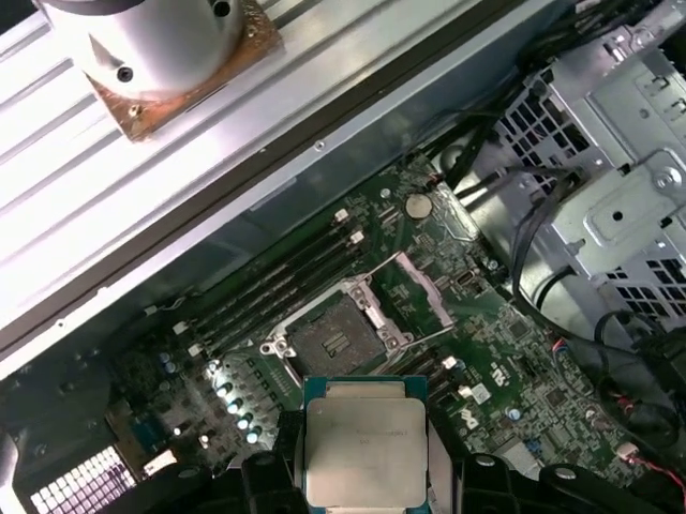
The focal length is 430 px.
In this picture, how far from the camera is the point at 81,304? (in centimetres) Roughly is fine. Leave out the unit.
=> 18
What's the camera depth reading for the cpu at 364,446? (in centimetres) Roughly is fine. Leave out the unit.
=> 15
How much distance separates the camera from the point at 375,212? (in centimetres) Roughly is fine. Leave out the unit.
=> 34
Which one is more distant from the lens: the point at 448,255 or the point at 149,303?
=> point at 448,255
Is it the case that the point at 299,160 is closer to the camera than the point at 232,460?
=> Yes
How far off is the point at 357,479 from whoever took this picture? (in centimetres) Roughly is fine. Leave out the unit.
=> 15
